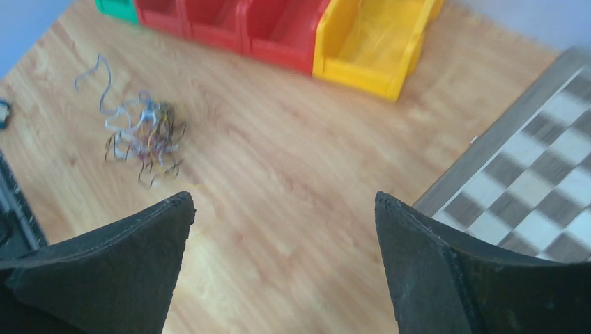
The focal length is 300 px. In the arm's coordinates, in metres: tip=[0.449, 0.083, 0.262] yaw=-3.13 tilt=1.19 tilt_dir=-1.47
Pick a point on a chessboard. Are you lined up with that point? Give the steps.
Chessboard: at (509, 196)
Spot straight below the gripper: (336, 235)
Error right in the image ≈ 0.189 m
Error up in the image ≈ 0.033 m
Image right, in the arm's axes = (cos(yaw), sin(yaw)) = (cos(-3.13), sin(-3.13)) = (-1.000, -0.012)
Image up, in the arm's axes = (-sin(yaw), cos(yaw)) = (0.012, -1.000)
Move = error right × image right + error up × image up = 0.189 × (-1.000, -0.012) + 0.033 × (0.012, -1.000) = (-0.189, -0.035) m
Target = tip + move = (0.449, 0.083) + (-0.189, -0.035) = (0.260, 0.048) m
Distance to move = √((-0.189)² + (-0.035)²) = 0.192 m
Lined up (within 0.02 m)? 0.192 ≥ 0.02, so no
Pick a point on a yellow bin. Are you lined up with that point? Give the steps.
Yellow bin: at (370, 31)
Spot straight below the gripper: (336, 235)
Error right in the image ≈ 0.065 m
Error up in the image ≈ 0.288 m
Image right, in the arm's axes = (cos(yaw), sin(yaw)) = (cos(-3.13), sin(-3.13)) = (-1.000, -0.012)
Image up, in the arm's axes = (-sin(yaw), cos(yaw)) = (0.012, -1.000)
Move = error right × image right + error up × image up = 0.065 × (-1.000, -0.012) + 0.288 × (0.012, -1.000) = (-0.062, -0.289) m
Target = tip + move = (0.449, 0.083) + (-0.062, -0.289) = (0.387, -0.206) m
Distance to move = √((-0.062)² + (-0.289)²) = 0.296 m
Lined up (within 0.02 m)? 0.296 ≥ 0.02, so no
